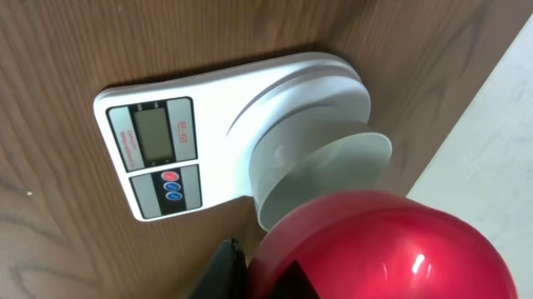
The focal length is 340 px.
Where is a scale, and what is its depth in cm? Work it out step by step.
Location: (252, 130)
Opposite edges: (116, 172), (366, 126)
Size in the image = √((366 - 116)² + (172 - 126)²) = 254 px
Actual size ≈ 18.8 cm
Distance from the camera = focal length · actual size / size in the image = 340 · 18.8 / 254 = 25.2 cm
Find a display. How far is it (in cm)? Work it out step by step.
Location: (150, 118)
Opposite edges: (140, 138), (169, 132)
Size in the image = √((169 - 140)² + (138 - 132)²) = 30 px
Actual size ≈ 2.0 cm
Distance from the camera = focal length · actual size / size in the image = 340 · 2.0 / 30 = 22.7 cm
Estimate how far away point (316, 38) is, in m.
0.267
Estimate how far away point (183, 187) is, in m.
0.299
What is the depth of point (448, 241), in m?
0.096
